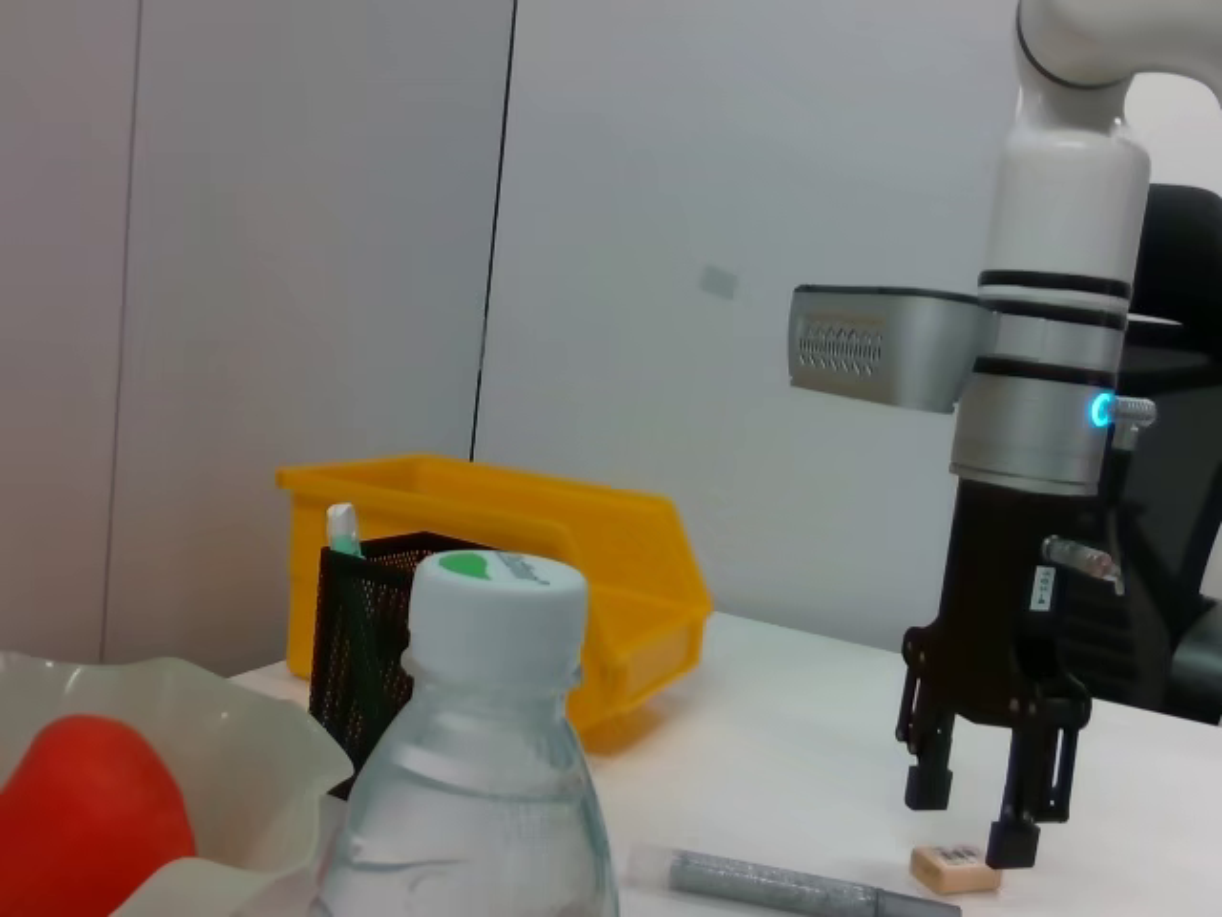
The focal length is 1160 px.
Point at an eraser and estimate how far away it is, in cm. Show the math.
Position in the image: (955, 872)
Opposite edges: (911, 870), (999, 870)
Size in the image = 999 - 911 = 88 px
Physical size ≈ 3.6 cm
Depth = focal length * physical size / size in the image = 1160 * 3.6 / 88 = 47.5 cm
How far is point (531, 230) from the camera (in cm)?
95.6
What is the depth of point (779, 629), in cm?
87.8
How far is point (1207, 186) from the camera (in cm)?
166.9
